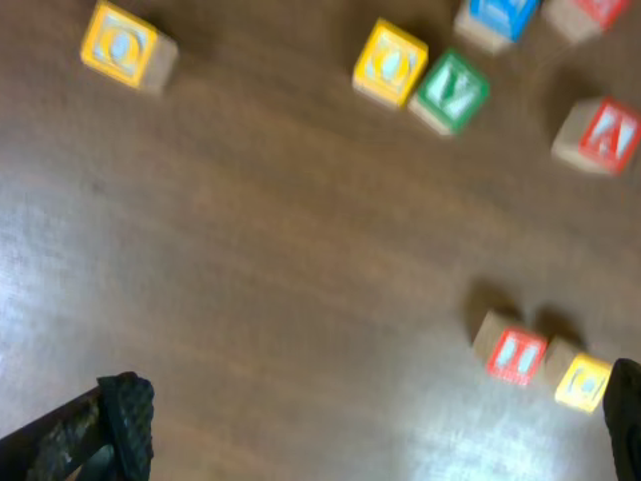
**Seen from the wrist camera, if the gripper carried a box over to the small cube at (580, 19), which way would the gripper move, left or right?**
right

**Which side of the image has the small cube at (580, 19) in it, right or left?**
right

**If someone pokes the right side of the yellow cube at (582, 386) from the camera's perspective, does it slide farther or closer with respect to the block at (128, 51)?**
closer

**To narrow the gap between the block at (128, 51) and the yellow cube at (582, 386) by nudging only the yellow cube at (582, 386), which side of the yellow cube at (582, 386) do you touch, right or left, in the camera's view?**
right

